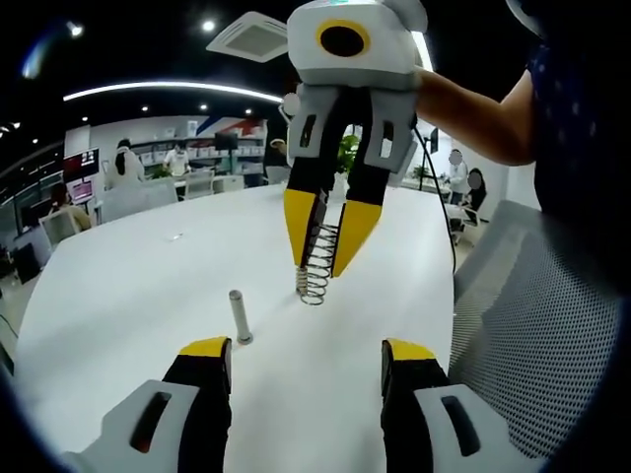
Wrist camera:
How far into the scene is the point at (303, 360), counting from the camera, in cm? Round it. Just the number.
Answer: 17
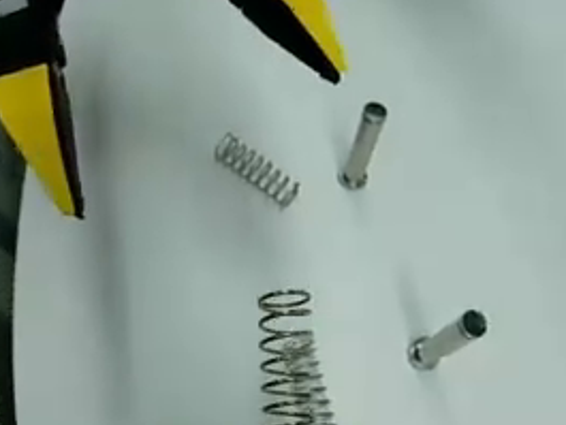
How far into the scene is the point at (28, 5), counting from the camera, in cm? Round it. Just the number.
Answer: 12
